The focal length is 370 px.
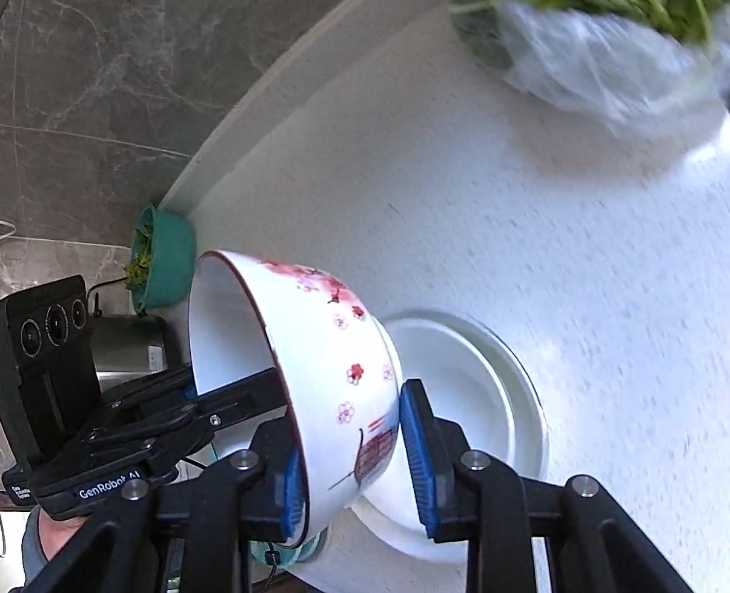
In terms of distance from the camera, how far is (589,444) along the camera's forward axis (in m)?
0.171

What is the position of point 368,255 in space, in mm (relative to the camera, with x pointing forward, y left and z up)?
(308, -3, 34)

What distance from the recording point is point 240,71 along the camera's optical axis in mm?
349

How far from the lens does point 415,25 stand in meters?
0.284

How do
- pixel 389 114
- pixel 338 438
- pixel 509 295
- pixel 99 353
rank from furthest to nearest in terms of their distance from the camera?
pixel 99 353, pixel 389 114, pixel 509 295, pixel 338 438

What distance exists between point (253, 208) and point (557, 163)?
1.200ft

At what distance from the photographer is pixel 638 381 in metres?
0.156

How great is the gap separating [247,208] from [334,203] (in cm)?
17.9

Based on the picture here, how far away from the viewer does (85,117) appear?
34.0 centimetres

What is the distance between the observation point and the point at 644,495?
0.466 feet

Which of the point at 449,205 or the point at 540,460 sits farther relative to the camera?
the point at 449,205

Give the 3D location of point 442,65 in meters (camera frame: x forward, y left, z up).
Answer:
(0.264, -0.066, 0.194)

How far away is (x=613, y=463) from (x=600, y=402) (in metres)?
0.038

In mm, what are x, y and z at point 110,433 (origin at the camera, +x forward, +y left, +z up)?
(119, 104, -57)

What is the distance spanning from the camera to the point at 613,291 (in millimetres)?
170

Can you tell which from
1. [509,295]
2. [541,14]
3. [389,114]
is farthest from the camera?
[389,114]

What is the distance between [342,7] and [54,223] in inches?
27.72

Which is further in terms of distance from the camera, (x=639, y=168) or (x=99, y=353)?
(x=99, y=353)

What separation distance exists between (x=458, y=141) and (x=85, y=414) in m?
0.297

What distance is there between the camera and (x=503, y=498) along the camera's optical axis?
0.062m

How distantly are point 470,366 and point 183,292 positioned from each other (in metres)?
0.574

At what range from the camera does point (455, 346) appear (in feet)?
0.561

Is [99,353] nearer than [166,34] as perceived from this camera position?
No
